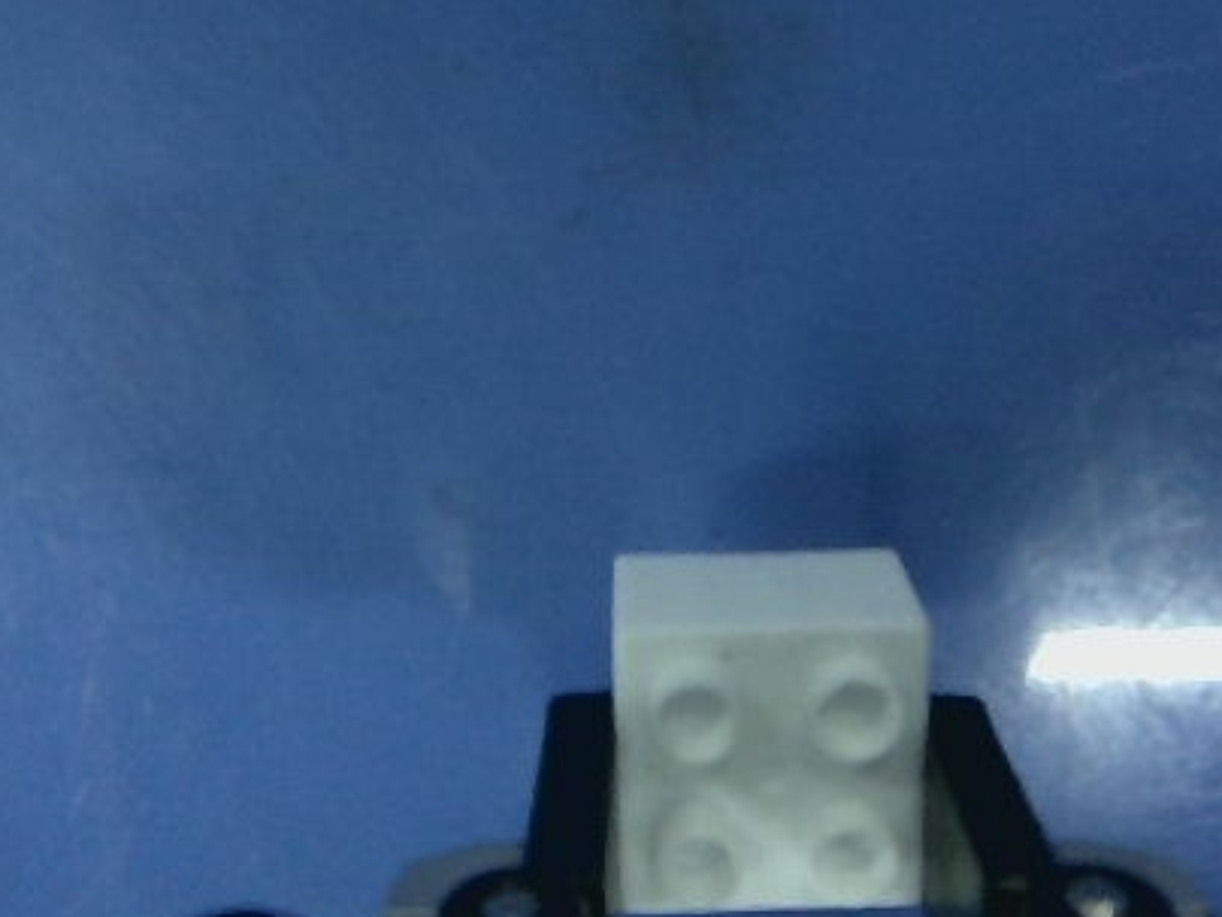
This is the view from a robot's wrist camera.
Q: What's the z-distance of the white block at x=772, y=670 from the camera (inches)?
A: About 5.7 inches.
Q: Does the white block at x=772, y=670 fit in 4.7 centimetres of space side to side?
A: Yes.
